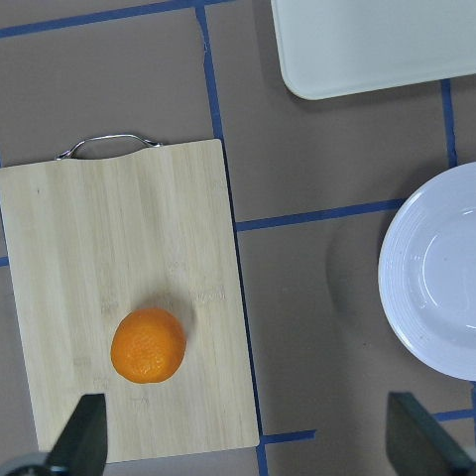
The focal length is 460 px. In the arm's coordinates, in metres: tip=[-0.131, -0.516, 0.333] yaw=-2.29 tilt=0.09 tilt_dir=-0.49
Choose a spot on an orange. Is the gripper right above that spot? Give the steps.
Orange: pixel (148, 343)
Where the gripper would land: (228, 286)
Offset right in the picture ≈ -0.074 m
Offset up in the picture ≈ -0.043 m
Picture right, in the arm's axes = (cos(yaw), sin(yaw)) = (cos(-2.29), sin(-2.29)) = (-0.659, -0.752)
Picture up, in the arm's axes = (-sin(yaw), cos(yaw)) = (0.752, -0.659)
Move = offset right × picture right + offset up × picture up = -0.074 × (-0.659, -0.752) + (-0.043) × (0.752, -0.659) = (0.016, 0.084) m
Goal = tip + move = (-0.131, -0.516) + (0.016, 0.084) = (-0.115, -0.432) m
Length of the move = √(0.016² + 0.084²) = 0.086 m
Lined up (within 0.02 m)? 0.086 ≥ 0.02, so no
